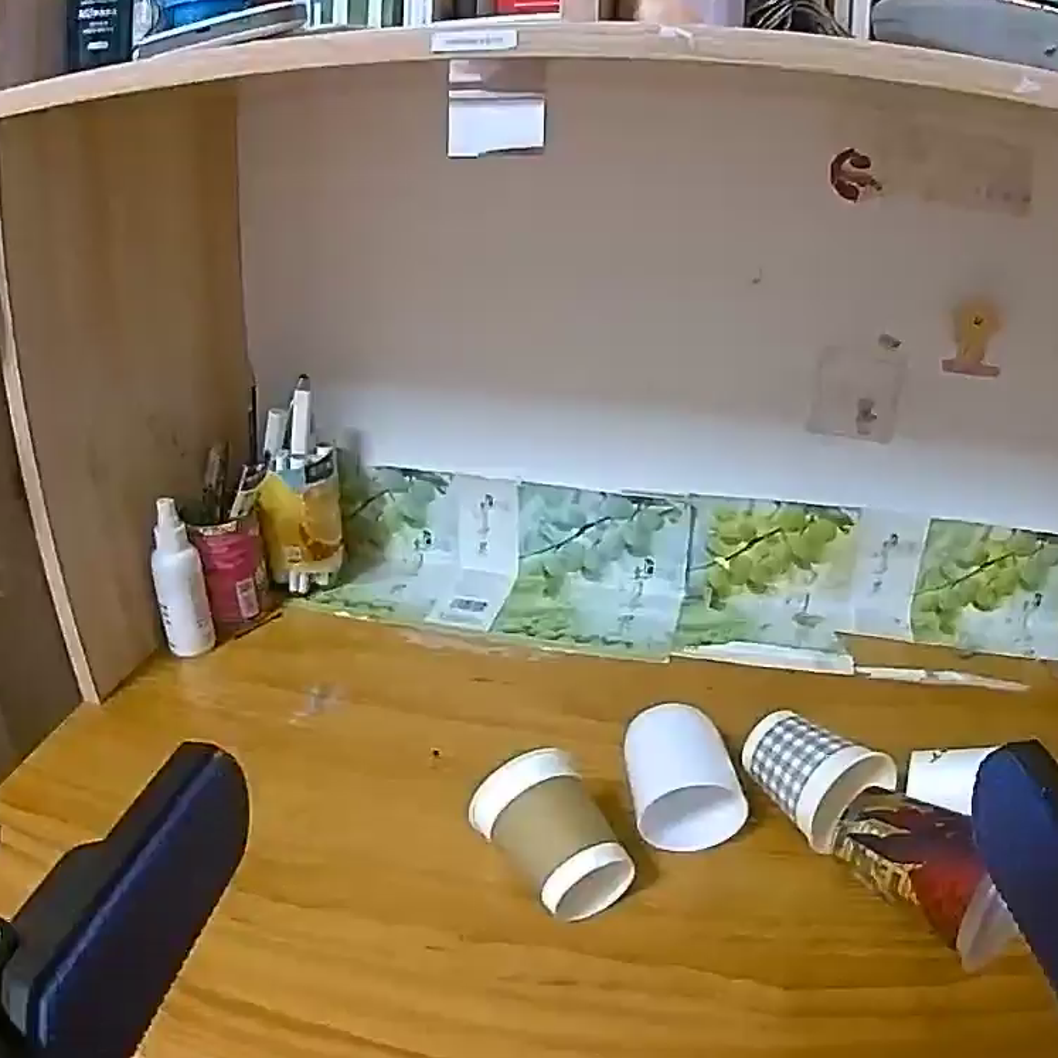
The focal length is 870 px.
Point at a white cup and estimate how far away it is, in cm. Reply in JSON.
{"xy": [681, 779], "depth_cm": 48.4}
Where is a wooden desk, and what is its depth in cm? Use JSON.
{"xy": [599, 1027], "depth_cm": 37.9}
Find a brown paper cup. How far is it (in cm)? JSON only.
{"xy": [548, 833], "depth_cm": 44.0}
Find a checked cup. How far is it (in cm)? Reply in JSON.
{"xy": [812, 775], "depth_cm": 48.3}
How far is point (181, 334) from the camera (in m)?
0.65
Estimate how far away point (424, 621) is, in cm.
72.8
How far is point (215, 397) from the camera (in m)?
0.71
